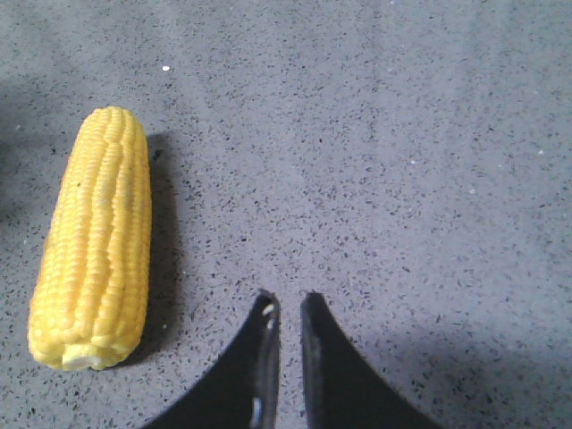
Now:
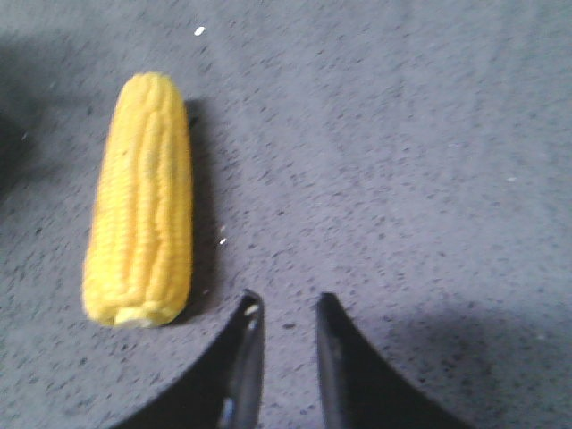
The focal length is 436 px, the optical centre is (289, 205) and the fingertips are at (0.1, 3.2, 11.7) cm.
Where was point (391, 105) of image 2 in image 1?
[354, 127]
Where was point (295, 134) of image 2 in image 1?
[259, 160]
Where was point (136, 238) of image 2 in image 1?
[85, 269]
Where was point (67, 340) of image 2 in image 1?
[16, 390]
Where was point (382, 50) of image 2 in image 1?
[344, 76]
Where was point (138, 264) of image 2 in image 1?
[86, 295]
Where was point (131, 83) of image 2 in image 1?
[91, 117]
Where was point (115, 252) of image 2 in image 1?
[62, 285]
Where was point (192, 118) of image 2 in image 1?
[156, 151]
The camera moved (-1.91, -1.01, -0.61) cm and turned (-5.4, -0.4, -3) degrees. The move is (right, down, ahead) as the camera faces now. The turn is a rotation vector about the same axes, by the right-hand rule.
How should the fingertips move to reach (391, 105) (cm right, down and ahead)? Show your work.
In image 1: (354, 127)
Lens distortion: small
Without the rotation = (354, 127) rotated by (5.4, 0.4, 3) degrees = (364, 87)
Parallax in x = 364 - 391 = -27 px
Pixels from centre = 364 - 289 = 75 px
Depth = (focal length × move right - pixels from centre × move ahead) / parallax = (436 × (-1.91) - 75 × (-0.61)) / (-27) = (-832.76 - (-45.75)) / (-27) = -787.01 / (-27) = 29.1 cm
Right of the camera = (x - centre x) × depth / focal length = (391 - 289) × 29.1 / 436 = 6.8 cm
Down from the camera = (y - centre y) × depth / focal length = (105 - 205) × 29.1 / 436 = -6.7 cm
Offset = (right, down, depth) - fingertips = (6.8, -6.7, 29.1) - (0.1, 3.2, 11.7) = (6.7, -9.9, 17.4) cm
Is that point where the fingertips would close? no
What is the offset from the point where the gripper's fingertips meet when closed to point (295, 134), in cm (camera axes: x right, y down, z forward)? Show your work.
In image 1: (259, 160)
Lens distortion: small
Without the rotation = (259, 160) rotated by (5.4, 0.4, 3) degrees = (265, 117)
Parallax in x = 265 - 295 = -30 px
Pixels from centre = 265 - 289 = -24 px
Depth = (focal length × move right - pixels from centre × move ahead) / parallax = (436 × (-1.91) - (-24) × (-0.61)) / (-30) = (-832.76 - 14.64) / (-30) = -847.4 / (-30) = 28.2 cm
Right of the camera = (x - centre x) × depth / focal length = (295 - 289) × 28.2 / 436 = 0.4 cm
Down from the camera = (y - centre y) × depth / focal length = (134 - 205) × 28.2 / 436 = -4.6 cm
Offset = (right, down, depth) - fingertips = (0.4, -4.6, 28.2) - (0.1, 3.2, 11.7) = (0.3, -7.8, 16.5) cm
Is that point where the fingertips would close? no
